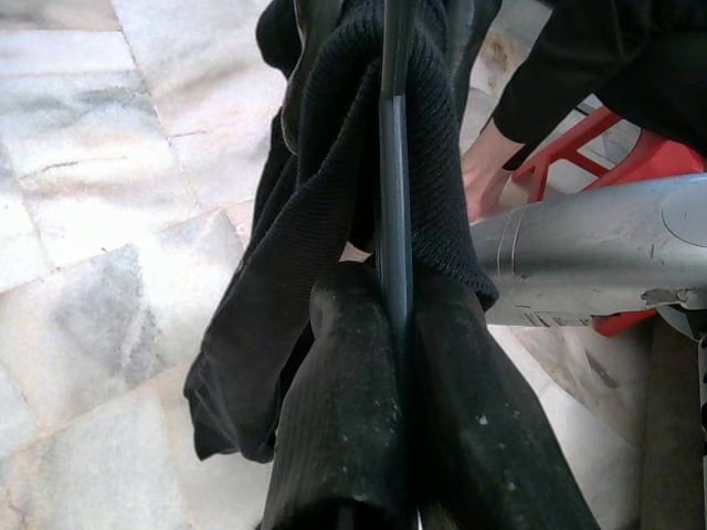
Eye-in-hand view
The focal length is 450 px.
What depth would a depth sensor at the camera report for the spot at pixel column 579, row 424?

Maybe 92.9 cm.

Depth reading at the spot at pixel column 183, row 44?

Close to 100.9 cm.

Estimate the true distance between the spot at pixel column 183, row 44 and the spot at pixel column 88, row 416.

About 80.3 cm apart.

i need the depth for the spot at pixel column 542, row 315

Roughly 36.3 cm from the viewpoint.

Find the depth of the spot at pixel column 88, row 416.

Looks like 70.7 cm.

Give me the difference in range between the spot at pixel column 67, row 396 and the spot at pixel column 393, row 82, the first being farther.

It's 62.6 cm farther away.

